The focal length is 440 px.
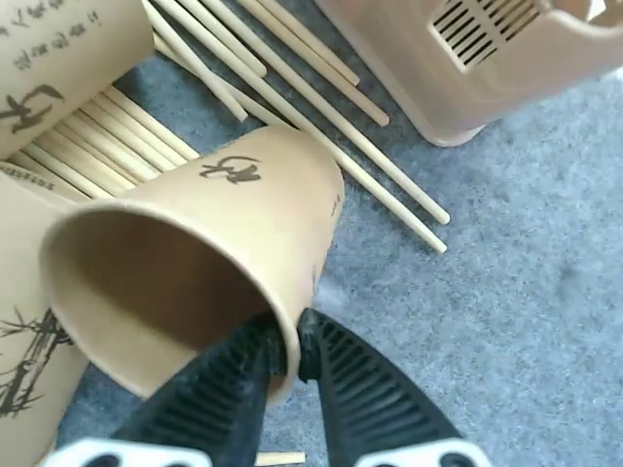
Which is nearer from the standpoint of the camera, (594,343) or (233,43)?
(233,43)

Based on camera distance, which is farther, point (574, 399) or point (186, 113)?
point (574, 399)

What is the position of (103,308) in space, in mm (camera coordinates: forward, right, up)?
(139, -69, -24)

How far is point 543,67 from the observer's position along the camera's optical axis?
0.128 metres

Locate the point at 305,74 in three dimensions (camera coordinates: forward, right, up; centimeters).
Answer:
(20.5, -0.8, 7.4)

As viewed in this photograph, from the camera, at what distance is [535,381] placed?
0.225 meters

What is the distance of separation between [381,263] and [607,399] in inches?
5.70

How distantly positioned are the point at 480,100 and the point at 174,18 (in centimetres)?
13.4

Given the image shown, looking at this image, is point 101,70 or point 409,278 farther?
point 409,278

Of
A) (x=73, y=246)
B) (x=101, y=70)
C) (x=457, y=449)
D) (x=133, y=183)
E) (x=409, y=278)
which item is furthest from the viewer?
(x=409, y=278)

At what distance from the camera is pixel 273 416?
203 millimetres

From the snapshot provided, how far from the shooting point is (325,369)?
99 mm

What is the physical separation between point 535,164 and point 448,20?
0.107 meters

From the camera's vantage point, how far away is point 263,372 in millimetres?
103

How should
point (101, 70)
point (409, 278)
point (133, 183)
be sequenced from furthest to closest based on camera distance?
point (409, 278) → point (133, 183) → point (101, 70)

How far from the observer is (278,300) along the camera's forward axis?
0.105 metres

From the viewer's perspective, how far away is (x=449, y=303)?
217mm

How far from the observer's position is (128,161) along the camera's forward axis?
0.188 meters

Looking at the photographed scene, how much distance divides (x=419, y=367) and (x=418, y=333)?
0.017 m

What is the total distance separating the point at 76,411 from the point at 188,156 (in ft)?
0.395

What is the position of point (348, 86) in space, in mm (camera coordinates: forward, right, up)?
(204, 12, 69)

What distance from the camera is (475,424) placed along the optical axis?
22.0cm

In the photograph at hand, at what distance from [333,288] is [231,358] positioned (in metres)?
0.110
